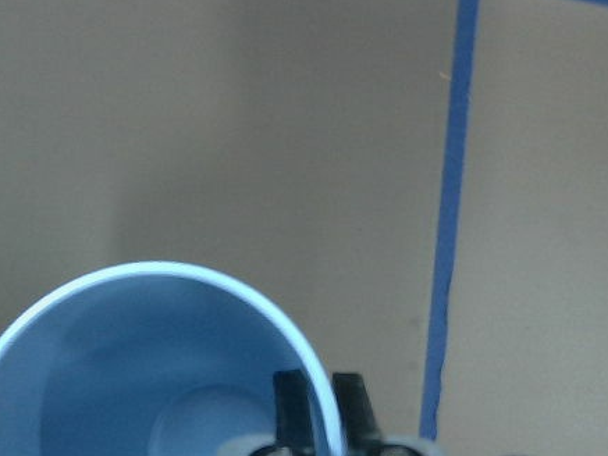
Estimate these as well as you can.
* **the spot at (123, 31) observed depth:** 8.7 inches
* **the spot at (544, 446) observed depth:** 12.1 inches
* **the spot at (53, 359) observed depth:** 6.4 inches
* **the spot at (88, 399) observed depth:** 7.0 inches
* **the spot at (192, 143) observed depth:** 9.2 inches
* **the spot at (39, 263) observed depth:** 8.6 inches
